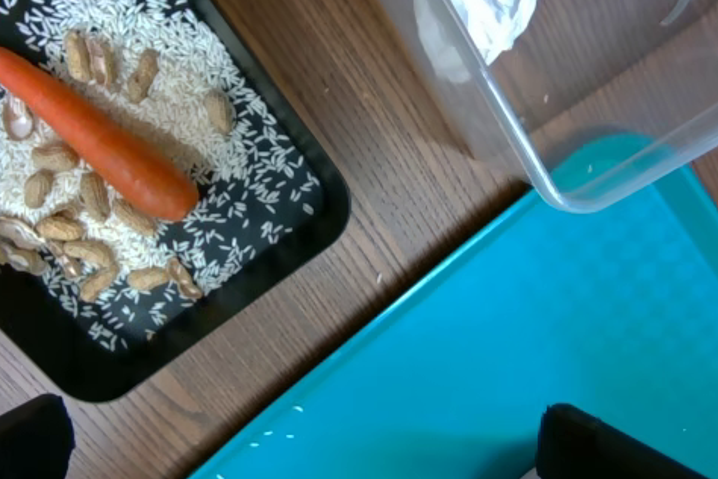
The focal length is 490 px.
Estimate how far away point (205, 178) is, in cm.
27.4
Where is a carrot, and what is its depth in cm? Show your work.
Position in the image: (124, 158)
Edge pixels: (0, 47), (185, 213)
Span in pixels = sqrt((185 - 0)^2 + (213 - 47)^2) = 249 px
Actual span ≈ 12.4 cm
Distance = focal length * actual span / span in pixels = 490 * 12.4 / 249 = 24.4 cm
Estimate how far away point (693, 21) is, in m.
0.272
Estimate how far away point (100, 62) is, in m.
0.251
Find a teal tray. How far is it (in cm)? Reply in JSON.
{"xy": [609, 313], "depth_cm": 31.0}
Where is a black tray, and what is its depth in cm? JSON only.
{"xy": [94, 373], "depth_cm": 28.4}
